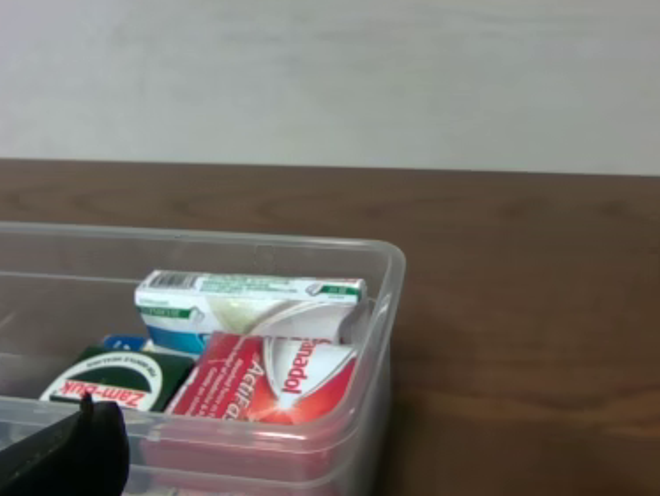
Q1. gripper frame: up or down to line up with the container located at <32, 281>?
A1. Down.

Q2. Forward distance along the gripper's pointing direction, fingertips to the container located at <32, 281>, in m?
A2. Roughly 0.226 meters.

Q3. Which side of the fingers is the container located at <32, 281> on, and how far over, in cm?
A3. Left by 22.7 centimeters.

